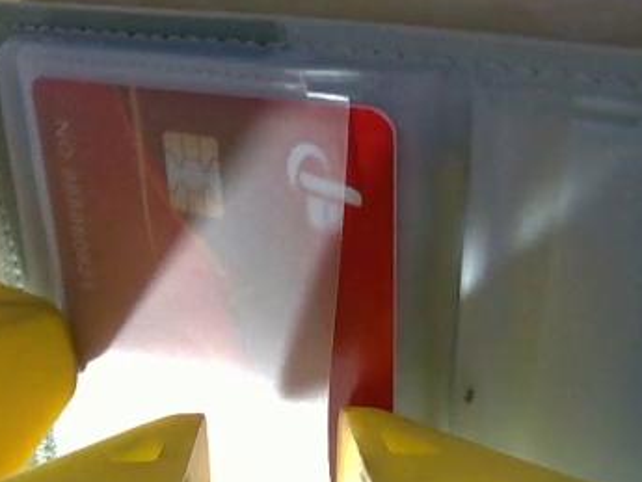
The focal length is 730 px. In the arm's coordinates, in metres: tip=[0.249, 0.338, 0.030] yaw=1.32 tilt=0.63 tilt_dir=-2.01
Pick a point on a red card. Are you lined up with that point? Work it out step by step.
Red card: at (164, 218)
Spot straight below the gripper: (296, 422)
Gap right in the picture ~ -0.019 m
Gap up in the picture ~ 0.026 m
Picture right, in the arm's axes = (cos(yaw), sin(yaw)) = (cos(1.32), sin(1.32)) = (0.248, 0.969)
Picture up, in the arm's axes = (-sin(yaw), cos(yaw)) = (-0.969, 0.248)
Move = gap right * picture right + gap up * picture up = -0.019 * (0.248, 0.969) + 0.026 * (-0.969, 0.248) = (-0.030, -0.012) m
Target = tip + move = (0.249, 0.338) + (-0.030, -0.012) = (0.219, 0.326) m
Length of the move = sqrt((-0.030)**2 + (-0.012)**2) = 0.032 m
Lined up (within 0.02 m)? 0.032 >= 0.02, so no
